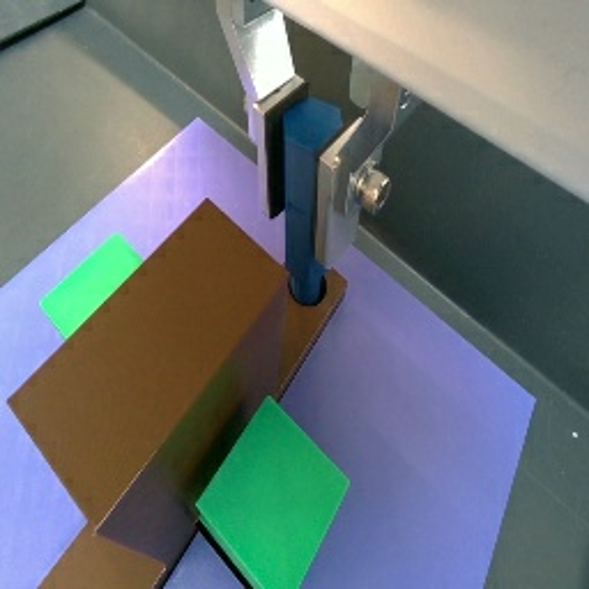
> Report the depth value at the spot at x=279, y=93. I need it in centimetres. Answer in JSON.
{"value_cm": 13.0}
> Report the depth value at the blue peg at x=307, y=205. I need it in centimetres. Answer in JSON.
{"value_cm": 13.4}
> Report the depth value at the spot at x=26, y=256. I need it in centimetres. Answer in JSON.
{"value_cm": 24.4}
> Report the depth value at the spot at x=498, y=495. I need it in centimetres. Answer in JSON.
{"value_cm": 15.4}
